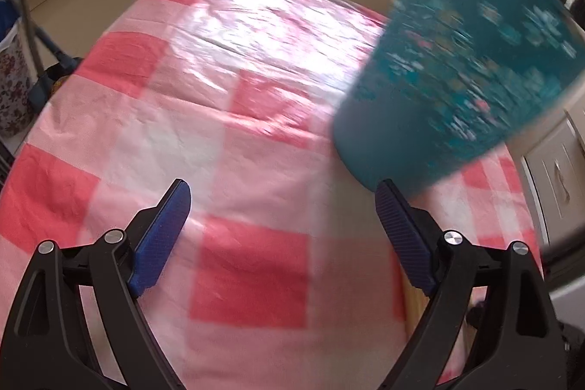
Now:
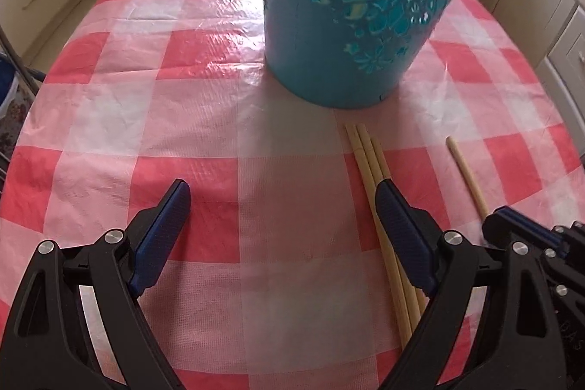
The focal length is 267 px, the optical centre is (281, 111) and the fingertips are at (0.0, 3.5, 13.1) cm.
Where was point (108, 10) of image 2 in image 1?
[165, 12]
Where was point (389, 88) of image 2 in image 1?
[428, 188]
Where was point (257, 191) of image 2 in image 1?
[323, 267]
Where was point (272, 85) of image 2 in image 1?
[338, 165]
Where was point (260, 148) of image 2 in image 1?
[328, 229]
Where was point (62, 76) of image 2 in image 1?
[103, 75]
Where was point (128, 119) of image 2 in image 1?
[192, 164]
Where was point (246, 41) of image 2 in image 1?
[313, 107]
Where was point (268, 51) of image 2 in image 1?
[340, 129]
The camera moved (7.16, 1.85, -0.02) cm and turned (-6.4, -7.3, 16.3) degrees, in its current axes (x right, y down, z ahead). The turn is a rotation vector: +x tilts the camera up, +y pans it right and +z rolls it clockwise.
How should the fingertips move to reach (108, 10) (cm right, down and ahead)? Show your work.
Match in image 1: (165, 12)
Lens distortion: too large to triangulate
Estimated depth ≈ 20.9 cm
Right of the camera ≈ -17.2 cm
Down from the camera ≈ -10.0 cm
Offset = (right, down, depth) - fingertips = (-17.2, -10.0, 20.9) - (0.0, 3.5, 13.1) = (-17.2, -13.5, 7.8) cm
Would the fingertips close on that exact spot? no
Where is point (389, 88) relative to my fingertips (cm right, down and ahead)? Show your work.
Match in image 1: (428, 188)
Lens distortion: too large to triangulate
Estimated depth ≈ 15.9 cm
Right of the camera ≈ 6.9 cm
Down from the camera ≈ -1.5 cm
Offset = (right, down, depth) - fingertips = (6.9, -1.5, 15.9) - (0.0, 3.5, 13.1) = (6.9, -5.0, 2.8) cm
Would the fingertips close on that exact spot? no
